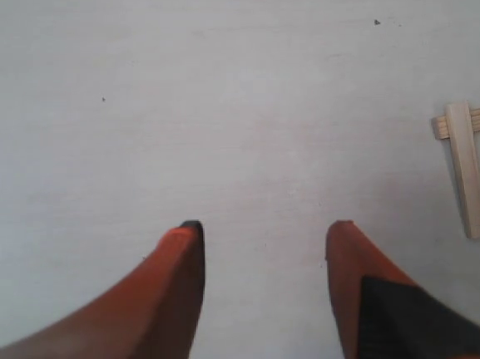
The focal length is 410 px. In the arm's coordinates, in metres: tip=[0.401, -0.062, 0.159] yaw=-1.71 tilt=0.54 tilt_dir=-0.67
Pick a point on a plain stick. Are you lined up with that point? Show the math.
Plain stick: at (467, 169)
Where the gripper would land: (195, 211)
Gap right in the image ≈ 0.213 m
Gap up in the image ≈ 0.031 m
Image right, in the arm's axes = (cos(yaw), sin(yaw)) = (cos(-1.71), sin(-1.71)) = (-0.139, -0.990)
Image up, in the arm's axes = (-sin(yaw), cos(yaw)) = (0.990, -0.139)
Move = gap right · image right + gap up · image up = 0.213 · (-0.139, -0.990) + 0.031 · (0.990, -0.139) = (0.001, -0.215) m
Target = tip + move = (0.401, -0.062) + (0.001, -0.215) = (0.402, -0.277) m
Distance to move = √(0.001² + (-0.215)²) = 0.215 m
Lined up (within 0.02 m)? 0.215 ≥ 0.02, so no
